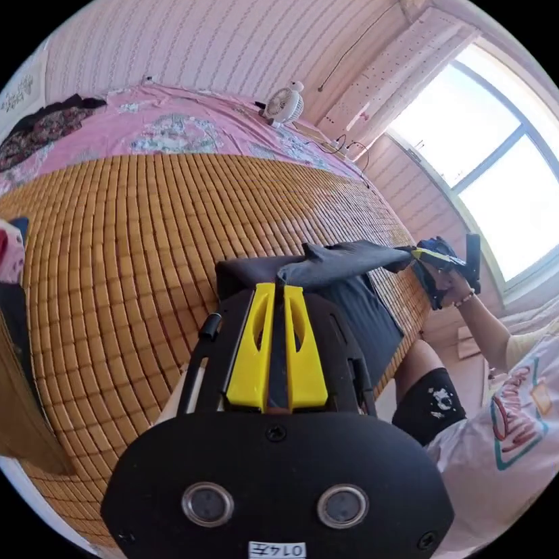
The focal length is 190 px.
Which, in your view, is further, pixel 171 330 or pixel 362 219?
pixel 362 219

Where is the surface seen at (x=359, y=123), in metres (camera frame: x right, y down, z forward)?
(0.801, -1.598, 1.455)

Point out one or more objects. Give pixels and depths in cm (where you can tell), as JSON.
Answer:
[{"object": "mat", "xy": [126, 236], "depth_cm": 27.6}, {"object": "shirt", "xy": [342, 261]}]

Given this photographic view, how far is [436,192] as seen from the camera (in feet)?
4.082

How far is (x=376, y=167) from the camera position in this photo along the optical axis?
62.17 inches

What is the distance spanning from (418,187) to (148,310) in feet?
6.738

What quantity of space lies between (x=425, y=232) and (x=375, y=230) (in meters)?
1.112

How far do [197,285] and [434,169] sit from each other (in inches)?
86.59

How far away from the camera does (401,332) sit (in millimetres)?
513

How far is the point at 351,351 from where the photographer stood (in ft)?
0.252

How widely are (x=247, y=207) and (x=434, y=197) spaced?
5.814 ft

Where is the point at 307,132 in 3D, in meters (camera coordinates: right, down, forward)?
(0.209, -1.117, 1.186)

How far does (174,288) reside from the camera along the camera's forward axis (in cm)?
28.6

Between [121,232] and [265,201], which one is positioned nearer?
[121,232]

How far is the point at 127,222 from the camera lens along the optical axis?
0.950 feet

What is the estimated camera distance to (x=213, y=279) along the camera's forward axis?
32.7 cm

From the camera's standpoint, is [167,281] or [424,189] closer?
[167,281]

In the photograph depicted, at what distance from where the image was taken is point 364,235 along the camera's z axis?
0.705m
